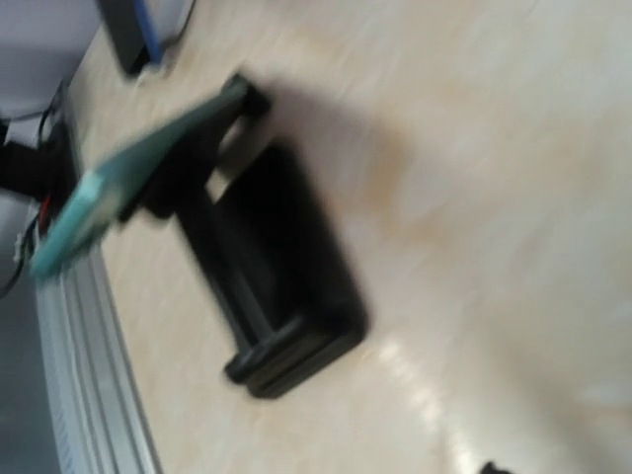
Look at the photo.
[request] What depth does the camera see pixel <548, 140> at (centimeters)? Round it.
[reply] 16 cm
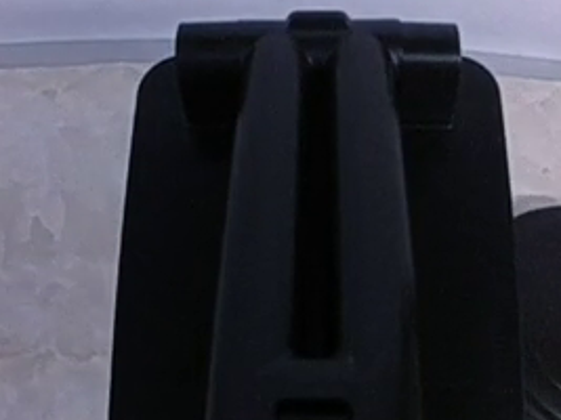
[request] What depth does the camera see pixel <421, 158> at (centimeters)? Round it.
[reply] 13 cm
